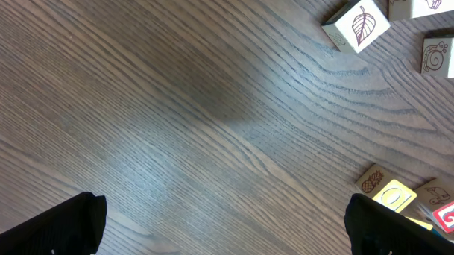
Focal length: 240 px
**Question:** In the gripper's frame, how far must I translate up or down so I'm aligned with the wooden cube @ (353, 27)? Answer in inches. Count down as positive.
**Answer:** -2.2

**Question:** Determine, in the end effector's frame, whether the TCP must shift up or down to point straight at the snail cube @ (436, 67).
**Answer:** up

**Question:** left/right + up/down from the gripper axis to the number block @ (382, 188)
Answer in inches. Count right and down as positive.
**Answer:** 5.9, 3.0

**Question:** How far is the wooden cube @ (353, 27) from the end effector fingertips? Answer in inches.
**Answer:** 6.6

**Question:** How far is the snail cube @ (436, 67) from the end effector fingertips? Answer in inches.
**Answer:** 8.6

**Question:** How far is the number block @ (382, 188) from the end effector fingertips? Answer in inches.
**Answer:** 7.7

